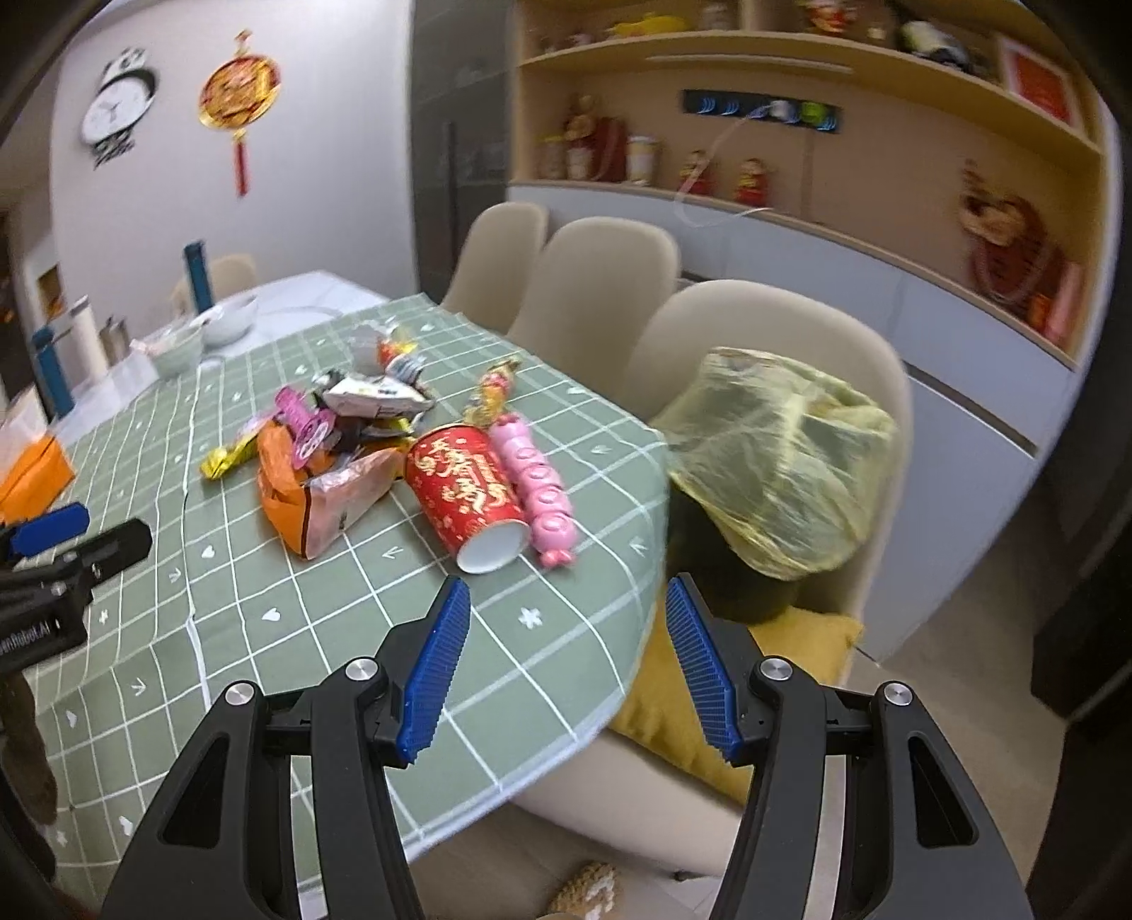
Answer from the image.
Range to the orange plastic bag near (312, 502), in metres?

0.264 metres

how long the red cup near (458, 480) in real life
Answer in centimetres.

10.1 centimetres

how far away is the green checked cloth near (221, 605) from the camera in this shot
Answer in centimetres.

23.3 centimetres

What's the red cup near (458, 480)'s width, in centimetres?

5.6 centimetres

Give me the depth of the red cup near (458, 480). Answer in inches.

10.4 inches

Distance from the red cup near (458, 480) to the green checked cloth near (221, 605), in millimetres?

206 millimetres

